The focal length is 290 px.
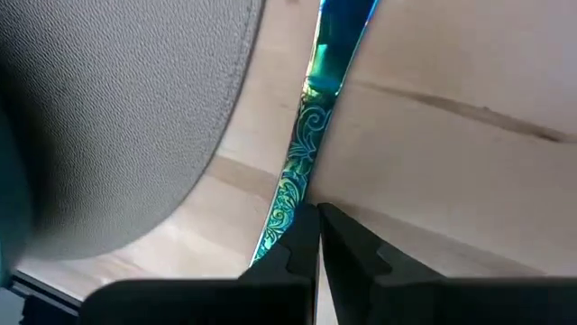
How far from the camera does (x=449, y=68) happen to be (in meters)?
0.08

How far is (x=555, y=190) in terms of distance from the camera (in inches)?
3.25

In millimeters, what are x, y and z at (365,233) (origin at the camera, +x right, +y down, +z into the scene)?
(20, 18, 79)

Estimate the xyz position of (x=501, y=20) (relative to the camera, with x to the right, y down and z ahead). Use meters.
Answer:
(0.052, -0.036, 0.071)

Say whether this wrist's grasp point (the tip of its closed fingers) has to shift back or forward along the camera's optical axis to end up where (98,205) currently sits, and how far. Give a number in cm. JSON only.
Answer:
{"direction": "forward", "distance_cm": 3.5}

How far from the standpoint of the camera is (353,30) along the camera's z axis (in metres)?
0.08

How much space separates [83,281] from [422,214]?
0.649 ft

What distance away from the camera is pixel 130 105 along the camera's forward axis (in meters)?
0.11

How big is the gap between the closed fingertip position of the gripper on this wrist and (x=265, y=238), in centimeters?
2.6

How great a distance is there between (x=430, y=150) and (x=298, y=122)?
0.136 ft

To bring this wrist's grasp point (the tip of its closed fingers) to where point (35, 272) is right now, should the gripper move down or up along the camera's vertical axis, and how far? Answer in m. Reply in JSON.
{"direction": "down", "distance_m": 0.052}

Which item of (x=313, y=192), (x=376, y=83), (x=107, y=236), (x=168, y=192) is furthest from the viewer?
(x=107, y=236)

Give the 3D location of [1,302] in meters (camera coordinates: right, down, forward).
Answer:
(-0.203, 0.096, 0.204)

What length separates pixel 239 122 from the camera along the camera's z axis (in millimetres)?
103

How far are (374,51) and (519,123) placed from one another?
44mm

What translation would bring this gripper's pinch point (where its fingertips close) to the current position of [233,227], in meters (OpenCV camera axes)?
(-0.035, 0.008, 0.015)

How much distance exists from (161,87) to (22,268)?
18.7cm

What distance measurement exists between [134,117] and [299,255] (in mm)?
90

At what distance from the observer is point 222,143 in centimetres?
10.9

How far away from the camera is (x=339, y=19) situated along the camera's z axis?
0.266 ft

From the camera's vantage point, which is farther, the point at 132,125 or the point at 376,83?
the point at 132,125

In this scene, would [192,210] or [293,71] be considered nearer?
[293,71]

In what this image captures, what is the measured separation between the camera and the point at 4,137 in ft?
0.42

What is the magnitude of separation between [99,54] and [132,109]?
0.02 m

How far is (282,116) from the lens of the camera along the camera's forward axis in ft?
0.32

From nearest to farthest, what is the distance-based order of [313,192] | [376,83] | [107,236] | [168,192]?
[376,83] < [313,192] < [168,192] < [107,236]

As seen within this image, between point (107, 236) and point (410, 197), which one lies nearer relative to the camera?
point (410, 197)
